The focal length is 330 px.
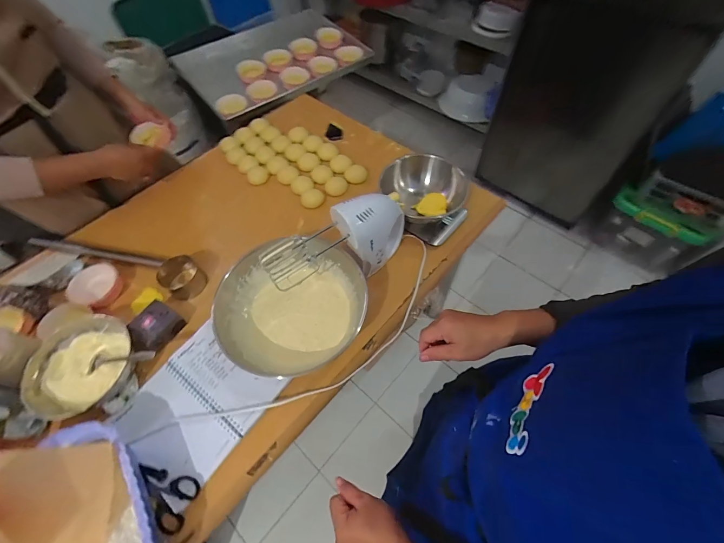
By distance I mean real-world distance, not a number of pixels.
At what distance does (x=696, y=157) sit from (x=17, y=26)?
1891mm

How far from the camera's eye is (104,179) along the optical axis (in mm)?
743

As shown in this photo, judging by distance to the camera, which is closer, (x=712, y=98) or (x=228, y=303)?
(x=228, y=303)

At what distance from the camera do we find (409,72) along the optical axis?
6.323 feet

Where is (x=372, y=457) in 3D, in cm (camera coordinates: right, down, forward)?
(3.9, 68.3, 120.1)

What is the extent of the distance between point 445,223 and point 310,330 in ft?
1.253

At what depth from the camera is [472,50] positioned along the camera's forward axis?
1791 mm

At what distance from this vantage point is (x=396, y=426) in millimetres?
1231

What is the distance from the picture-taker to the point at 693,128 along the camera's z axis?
43.12 inches

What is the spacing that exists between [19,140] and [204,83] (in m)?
0.572

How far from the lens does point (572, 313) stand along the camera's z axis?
0.414 m

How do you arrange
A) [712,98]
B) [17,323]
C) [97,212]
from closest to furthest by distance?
[17,323] < [97,212] < [712,98]

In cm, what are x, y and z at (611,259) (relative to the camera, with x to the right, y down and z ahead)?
(120.1, -5.9, 157.5)

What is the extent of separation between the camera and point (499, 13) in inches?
64.28

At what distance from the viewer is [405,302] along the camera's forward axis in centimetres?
66.5

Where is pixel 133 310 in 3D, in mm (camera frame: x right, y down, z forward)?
(-472, 81, 677)

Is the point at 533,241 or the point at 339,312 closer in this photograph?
the point at 339,312

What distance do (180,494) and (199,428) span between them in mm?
93

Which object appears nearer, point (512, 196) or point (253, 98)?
point (253, 98)

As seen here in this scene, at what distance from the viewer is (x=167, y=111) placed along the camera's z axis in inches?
65.05

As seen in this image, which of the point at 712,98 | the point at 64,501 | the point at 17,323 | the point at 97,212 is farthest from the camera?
the point at 712,98

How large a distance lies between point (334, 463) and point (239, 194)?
97.6 cm

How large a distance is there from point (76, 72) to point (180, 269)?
52.7 centimetres
